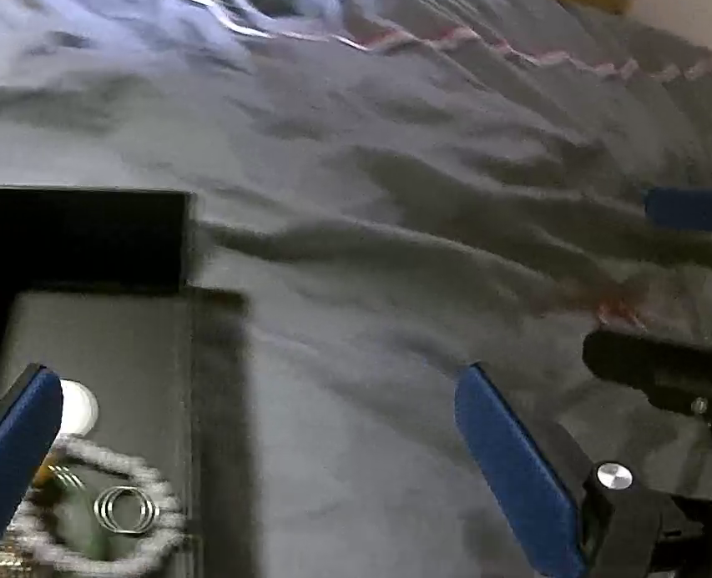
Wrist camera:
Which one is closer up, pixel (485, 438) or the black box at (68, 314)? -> pixel (485, 438)
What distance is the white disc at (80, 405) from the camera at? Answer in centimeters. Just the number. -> 19.6
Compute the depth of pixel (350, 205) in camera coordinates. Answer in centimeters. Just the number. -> 29.2
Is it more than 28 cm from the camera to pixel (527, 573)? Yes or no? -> No
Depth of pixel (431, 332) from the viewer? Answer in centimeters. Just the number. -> 26.8
